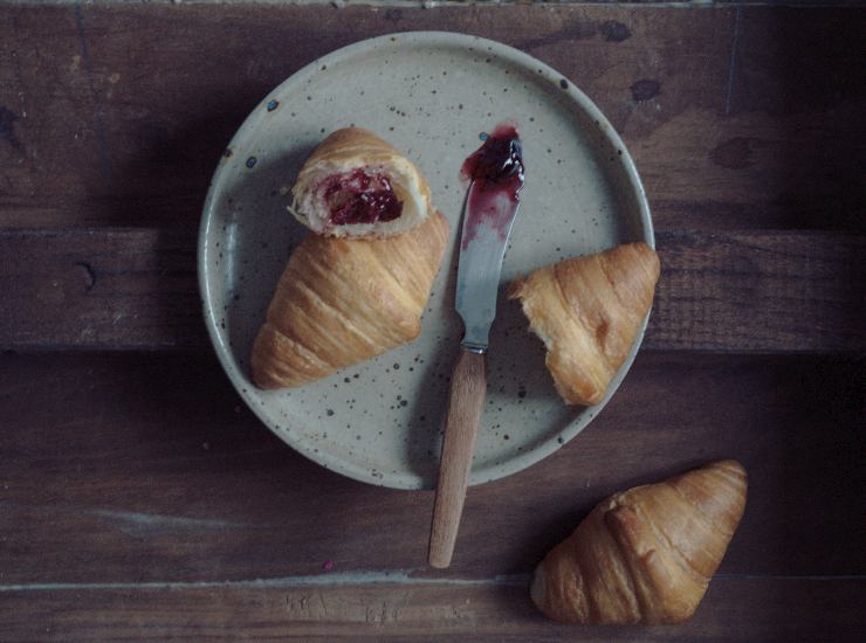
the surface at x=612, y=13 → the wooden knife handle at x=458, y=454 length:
21.7 centimeters
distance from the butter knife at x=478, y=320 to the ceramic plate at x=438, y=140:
8.2 centimeters
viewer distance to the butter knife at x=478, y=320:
54.0 centimeters
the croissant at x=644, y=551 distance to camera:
54.5 centimeters
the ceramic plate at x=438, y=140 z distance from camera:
54.1 centimeters
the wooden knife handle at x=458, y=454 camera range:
53.3 centimeters
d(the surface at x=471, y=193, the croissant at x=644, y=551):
17.8 centimeters
